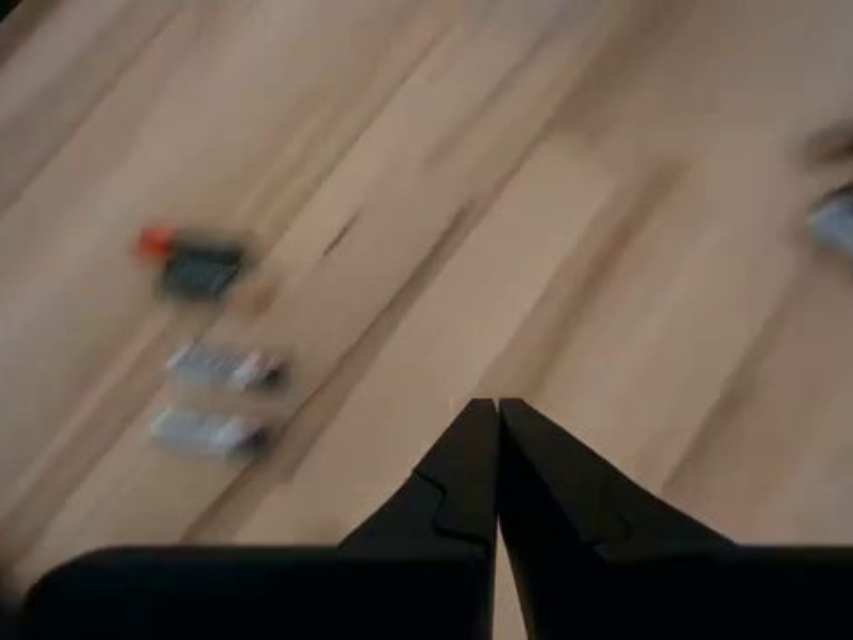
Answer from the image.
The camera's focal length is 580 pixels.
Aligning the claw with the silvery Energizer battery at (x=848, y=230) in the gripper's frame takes 7.1 inches to the right and 0.3 inches up.
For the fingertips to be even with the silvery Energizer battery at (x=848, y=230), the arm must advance 6.6 inches.
